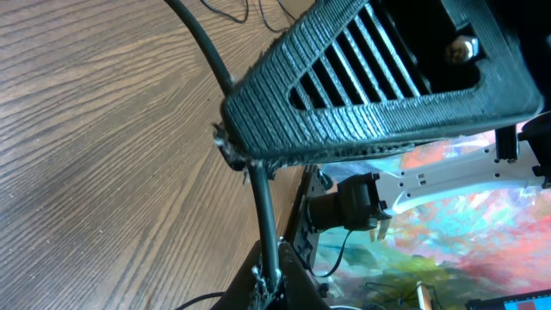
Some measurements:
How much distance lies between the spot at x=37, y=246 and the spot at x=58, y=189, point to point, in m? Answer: The distance of the spot at x=37, y=246 from the spot at x=58, y=189 is about 0.05 m.
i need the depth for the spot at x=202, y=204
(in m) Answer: Along the camera's viewing axis, the spot at x=202, y=204 is 0.36 m out.
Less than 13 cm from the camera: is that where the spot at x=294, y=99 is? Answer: yes
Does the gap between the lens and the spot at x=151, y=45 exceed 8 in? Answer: yes
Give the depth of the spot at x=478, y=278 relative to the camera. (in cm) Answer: The distance between the lens and the spot at x=478, y=278 is 131 cm.
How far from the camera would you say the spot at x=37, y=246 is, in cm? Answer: Relative to the camera, the spot at x=37, y=246 sits at a depth of 21 cm.
